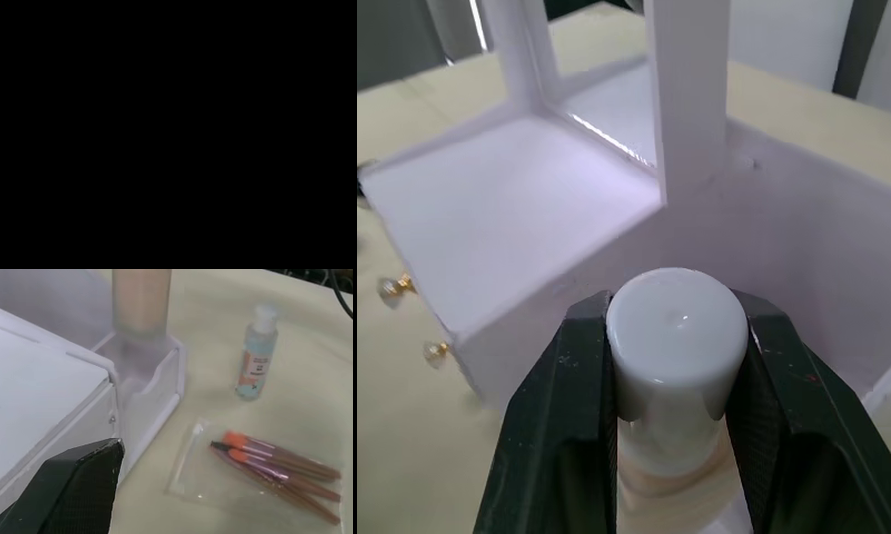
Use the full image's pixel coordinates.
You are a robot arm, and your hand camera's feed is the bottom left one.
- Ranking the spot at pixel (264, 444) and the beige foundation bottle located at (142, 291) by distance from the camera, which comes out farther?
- The spot at pixel (264, 444).
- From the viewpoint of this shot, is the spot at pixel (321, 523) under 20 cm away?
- No.
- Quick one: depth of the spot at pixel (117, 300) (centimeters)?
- ~30 cm.
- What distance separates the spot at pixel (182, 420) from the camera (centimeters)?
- ~37 cm.
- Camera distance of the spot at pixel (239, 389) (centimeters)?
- ~39 cm.
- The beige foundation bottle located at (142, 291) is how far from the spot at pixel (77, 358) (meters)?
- ~0.08 m.
